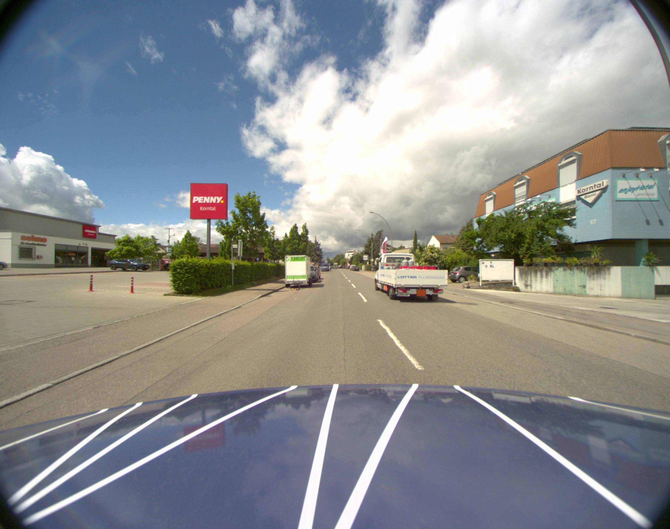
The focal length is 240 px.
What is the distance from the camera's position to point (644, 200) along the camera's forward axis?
1604cm

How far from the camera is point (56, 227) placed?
35.1 metres

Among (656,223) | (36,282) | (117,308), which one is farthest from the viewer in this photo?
(656,223)

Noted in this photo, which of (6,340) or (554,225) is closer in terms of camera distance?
(6,340)

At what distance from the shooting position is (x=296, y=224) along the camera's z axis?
40405mm

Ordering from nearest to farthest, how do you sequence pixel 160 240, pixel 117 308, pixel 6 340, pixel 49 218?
pixel 6 340 → pixel 117 308 → pixel 160 240 → pixel 49 218

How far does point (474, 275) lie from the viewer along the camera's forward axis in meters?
20.2

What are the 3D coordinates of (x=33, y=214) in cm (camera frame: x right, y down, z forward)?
(-4153, -727, 3229)

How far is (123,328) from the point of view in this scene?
251 inches

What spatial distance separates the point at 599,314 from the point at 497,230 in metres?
12.8

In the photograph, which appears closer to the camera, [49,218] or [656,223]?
[656,223]

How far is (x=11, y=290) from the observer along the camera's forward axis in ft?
37.8

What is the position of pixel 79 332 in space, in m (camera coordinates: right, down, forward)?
(-6.37, 1.62, 5.84)

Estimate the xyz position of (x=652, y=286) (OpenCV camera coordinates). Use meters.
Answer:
(21.69, 1.34, 16.12)

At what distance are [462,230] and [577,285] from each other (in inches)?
1693

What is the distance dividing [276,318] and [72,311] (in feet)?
22.1

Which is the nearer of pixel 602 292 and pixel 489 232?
pixel 602 292

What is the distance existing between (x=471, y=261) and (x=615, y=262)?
10772 millimetres

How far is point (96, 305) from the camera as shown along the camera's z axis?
8709mm

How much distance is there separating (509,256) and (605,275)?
5.57 metres

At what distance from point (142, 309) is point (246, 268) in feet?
29.3

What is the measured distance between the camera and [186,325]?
686cm

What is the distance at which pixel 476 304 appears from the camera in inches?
416
